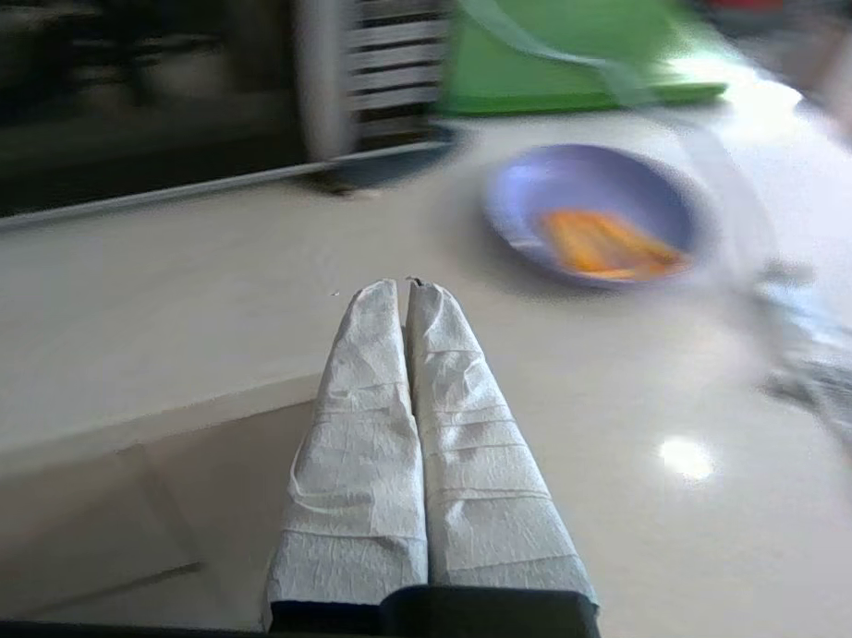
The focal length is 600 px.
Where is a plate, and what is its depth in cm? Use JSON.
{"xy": [555, 181], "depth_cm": 61.7}
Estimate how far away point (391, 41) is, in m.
0.511
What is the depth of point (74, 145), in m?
0.501
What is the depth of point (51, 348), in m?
0.479
